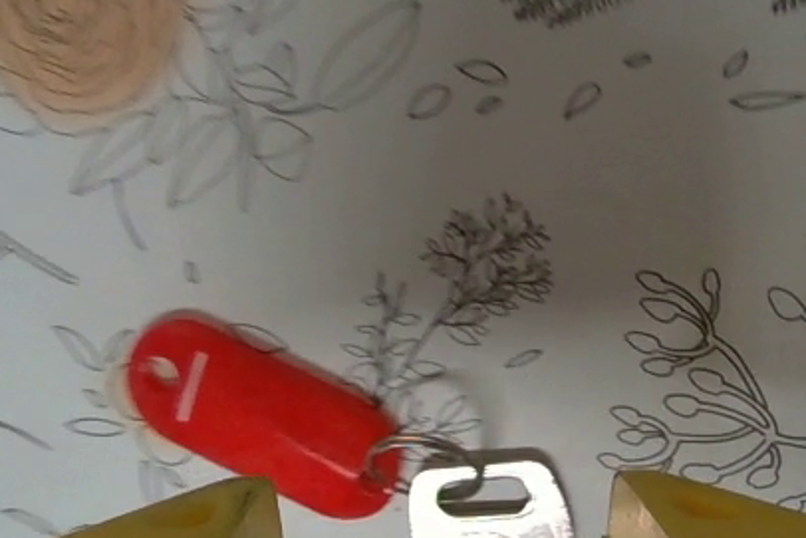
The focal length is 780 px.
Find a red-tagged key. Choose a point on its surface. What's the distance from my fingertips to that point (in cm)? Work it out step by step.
Where the fingertips would meet: pixel (444, 509), depth: about 9.3 cm
Red-tagged key: pixel (245, 407), depth: about 12.5 cm
Ahead = object depth - fingertip depth = 12.5 - 9.3 = 3.2 cm
Right of the fingertips: about -3.2 cm
Down from the fingertips: about -0.4 cm
Straight-line distance = sqrt(ahead^2 + right^2 + down^2) = sqrt(3.2^2 + (-3.2)^2 + (-0.4)^2) = 4.5 cm
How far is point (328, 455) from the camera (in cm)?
12.4
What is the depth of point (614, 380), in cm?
11.4
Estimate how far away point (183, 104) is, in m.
0.12
